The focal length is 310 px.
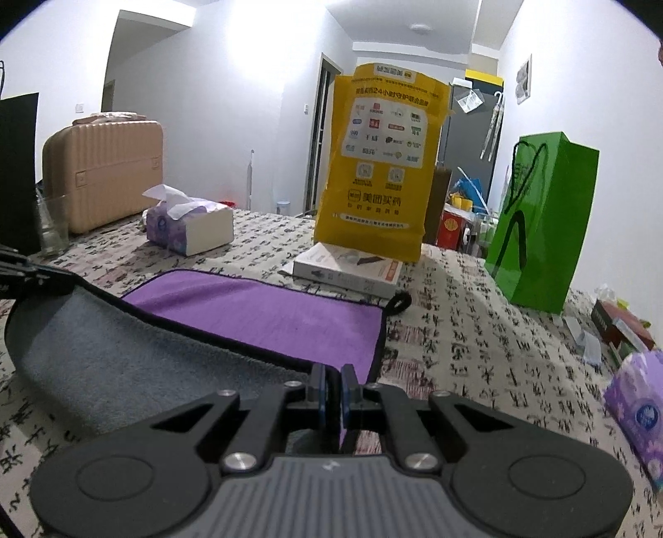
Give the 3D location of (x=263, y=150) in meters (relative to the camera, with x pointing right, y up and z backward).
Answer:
(-0.657, 1.393, -2.621)

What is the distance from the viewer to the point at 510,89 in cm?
186.8

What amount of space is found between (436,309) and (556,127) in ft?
4.676

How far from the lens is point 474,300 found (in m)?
0.403

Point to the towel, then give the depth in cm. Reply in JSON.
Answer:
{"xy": [265, 315], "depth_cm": 30.3}

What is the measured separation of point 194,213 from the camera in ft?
1.349

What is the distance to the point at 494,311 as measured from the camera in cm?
38.0

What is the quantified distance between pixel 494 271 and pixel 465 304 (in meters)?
0.162

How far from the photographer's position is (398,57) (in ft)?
11.426

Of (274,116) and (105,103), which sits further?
(105,103)

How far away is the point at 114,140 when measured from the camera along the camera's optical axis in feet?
1.533

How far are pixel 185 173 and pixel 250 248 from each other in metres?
3.155

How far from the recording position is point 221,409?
75 millimetres

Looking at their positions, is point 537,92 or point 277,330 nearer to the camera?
point 277,330

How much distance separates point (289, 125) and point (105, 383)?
10.193 ft

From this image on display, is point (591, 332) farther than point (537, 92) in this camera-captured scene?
No

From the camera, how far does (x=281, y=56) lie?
7.135 feet

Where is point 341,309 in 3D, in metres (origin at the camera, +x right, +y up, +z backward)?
(0.008, -0.012, -0.327)
